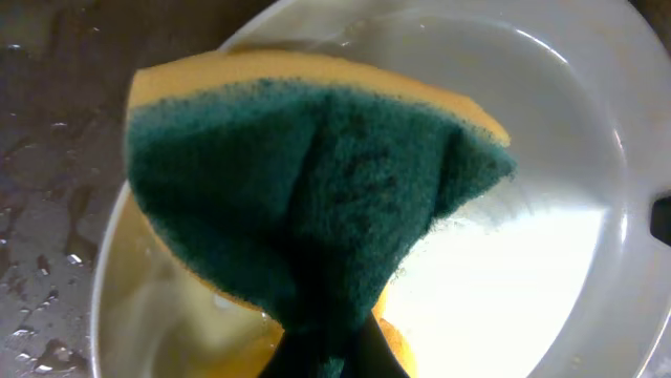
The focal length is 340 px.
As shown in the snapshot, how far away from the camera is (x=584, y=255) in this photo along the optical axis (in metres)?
0.14

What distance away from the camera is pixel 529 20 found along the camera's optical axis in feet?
0.36

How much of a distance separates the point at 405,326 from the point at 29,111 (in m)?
0.13

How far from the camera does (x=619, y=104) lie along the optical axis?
0.13 metres

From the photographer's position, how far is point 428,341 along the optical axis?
12.8 centimetres

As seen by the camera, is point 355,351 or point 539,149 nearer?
point 355,351

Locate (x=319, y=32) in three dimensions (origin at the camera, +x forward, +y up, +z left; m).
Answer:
(0.094, 0.044, 0.005)

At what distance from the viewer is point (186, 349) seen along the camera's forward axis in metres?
0.10

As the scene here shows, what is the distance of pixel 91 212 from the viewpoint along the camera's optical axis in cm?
8.7

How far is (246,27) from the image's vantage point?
0.09 m

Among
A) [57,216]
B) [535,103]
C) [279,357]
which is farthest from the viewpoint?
[535,103]

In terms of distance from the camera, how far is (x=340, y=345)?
0.222ft

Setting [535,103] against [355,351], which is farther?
[535,103]

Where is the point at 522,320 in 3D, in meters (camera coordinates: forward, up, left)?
(0.139, -0.054, -0.077)

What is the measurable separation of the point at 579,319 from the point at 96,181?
18.7cm

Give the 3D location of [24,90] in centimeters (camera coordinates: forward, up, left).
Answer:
(7.8, 2.3, 7.3)

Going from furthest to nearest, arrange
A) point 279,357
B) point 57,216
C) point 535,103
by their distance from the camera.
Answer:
point 535,103, point 57,216, point 279,357

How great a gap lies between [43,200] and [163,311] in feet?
0.14

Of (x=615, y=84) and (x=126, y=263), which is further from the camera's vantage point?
(x=615, y=84)

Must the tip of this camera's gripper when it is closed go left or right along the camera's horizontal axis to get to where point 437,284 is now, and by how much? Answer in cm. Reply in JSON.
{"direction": "right", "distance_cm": 3.8}

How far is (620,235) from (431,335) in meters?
0.09

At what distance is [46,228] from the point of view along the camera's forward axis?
0.277 feet

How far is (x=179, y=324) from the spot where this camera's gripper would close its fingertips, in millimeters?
47

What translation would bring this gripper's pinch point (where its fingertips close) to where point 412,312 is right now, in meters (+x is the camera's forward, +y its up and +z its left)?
(0.028, -0.011, -0.028)

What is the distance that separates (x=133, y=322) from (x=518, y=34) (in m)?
0.15

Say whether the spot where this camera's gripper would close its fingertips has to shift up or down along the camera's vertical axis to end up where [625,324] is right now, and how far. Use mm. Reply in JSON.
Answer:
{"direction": "down", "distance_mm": 26}

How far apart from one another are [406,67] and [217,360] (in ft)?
0.36
